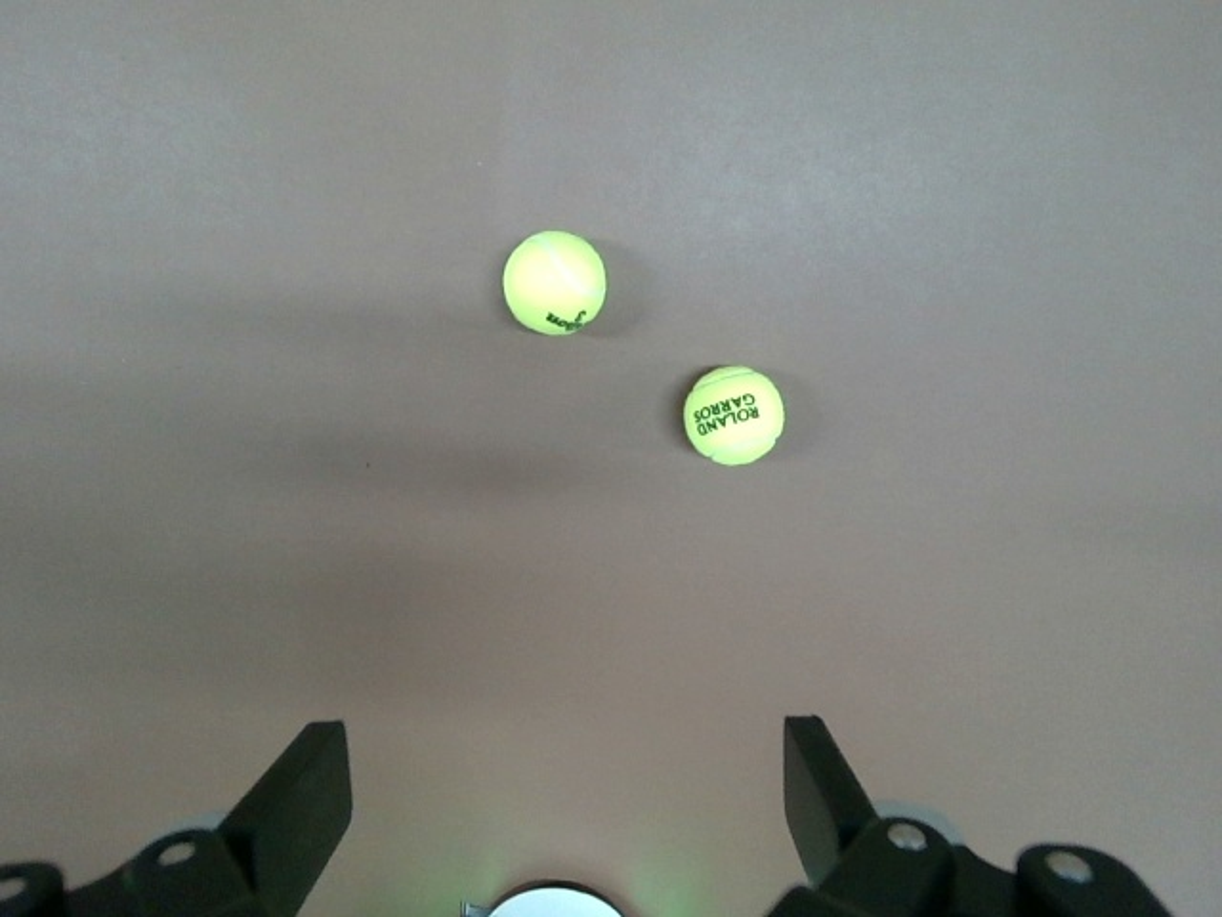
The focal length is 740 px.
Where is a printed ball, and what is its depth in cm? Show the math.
Pixel: (732, 415)
Edge pixels: (682, 416), (785, 416)
Apparent span = 785 − 682 = 103 px
Actual span ≈ 6.9 cm
Depth = focal length × actual span / apparent span = 740 × 6.9 / 103 = 49.6 cm
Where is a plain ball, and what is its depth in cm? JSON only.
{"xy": [554, 281], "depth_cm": 46.5}
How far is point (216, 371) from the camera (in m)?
0.548
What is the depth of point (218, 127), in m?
0.499
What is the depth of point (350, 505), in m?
0.576
